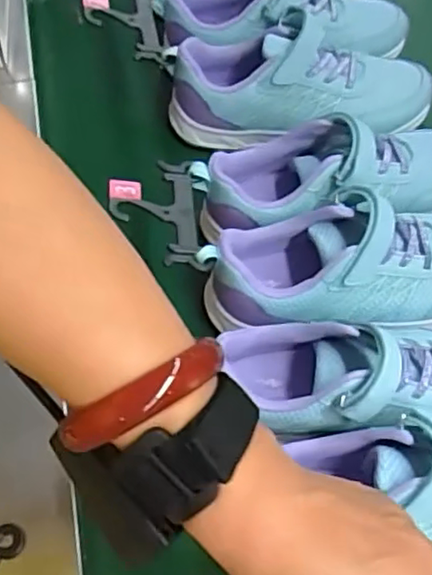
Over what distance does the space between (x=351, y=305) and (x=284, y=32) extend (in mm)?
256

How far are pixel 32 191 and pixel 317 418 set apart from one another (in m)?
0.246

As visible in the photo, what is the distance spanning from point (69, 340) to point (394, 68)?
0.459m

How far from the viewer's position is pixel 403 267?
45.1cm

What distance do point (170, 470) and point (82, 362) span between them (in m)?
0.050

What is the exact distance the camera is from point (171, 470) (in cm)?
22.5

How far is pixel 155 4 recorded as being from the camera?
599 mm

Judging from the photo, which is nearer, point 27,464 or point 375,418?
point 375,418

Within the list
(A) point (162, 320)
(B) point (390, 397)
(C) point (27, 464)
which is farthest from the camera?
(C) point (27, 464)

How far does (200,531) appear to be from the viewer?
23.7cm

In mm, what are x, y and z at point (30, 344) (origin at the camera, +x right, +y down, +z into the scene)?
(-64, 20, 222)

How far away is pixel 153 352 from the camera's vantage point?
22.9 cm

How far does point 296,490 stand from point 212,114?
0.400m

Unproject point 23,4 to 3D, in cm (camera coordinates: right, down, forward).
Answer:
(-21.9, -32.2, 76.3)

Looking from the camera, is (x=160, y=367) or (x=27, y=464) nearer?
(x=160, y=367)

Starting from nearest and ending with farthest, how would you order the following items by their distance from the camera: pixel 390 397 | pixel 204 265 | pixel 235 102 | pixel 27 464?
pixel 390 397 < pixel 204 265 < pixel 27 464 < pixel 235 102

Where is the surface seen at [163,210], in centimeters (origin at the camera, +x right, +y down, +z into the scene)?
(-3.7, -5.4, 46.0)

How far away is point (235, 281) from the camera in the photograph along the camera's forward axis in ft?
1.449

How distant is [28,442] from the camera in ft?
1.648

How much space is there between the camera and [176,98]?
0.582 meters

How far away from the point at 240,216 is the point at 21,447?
250 mm

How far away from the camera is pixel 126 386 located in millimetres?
225

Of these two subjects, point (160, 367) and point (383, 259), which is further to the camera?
point (383, 259)
